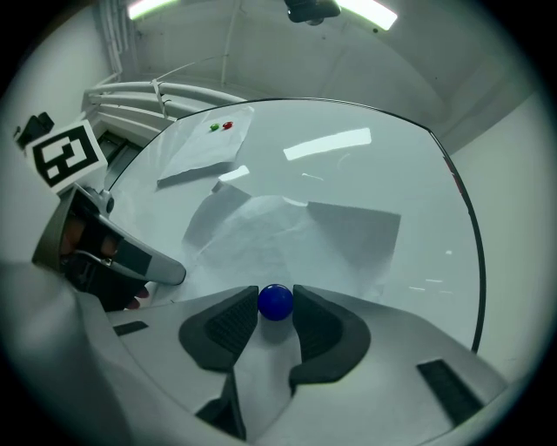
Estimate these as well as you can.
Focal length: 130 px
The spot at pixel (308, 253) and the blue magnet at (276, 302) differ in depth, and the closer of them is the blue magnet at (276, 302).
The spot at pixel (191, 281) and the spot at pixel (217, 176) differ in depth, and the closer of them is the spot at pixel (191, 281).
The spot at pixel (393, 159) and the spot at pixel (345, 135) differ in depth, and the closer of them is the spot at pixel (393, 159).
